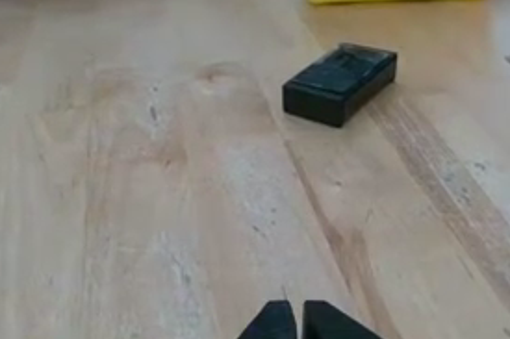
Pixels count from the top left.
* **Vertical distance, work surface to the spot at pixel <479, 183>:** 0.0 cm.
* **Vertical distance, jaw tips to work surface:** 6.9 cm.
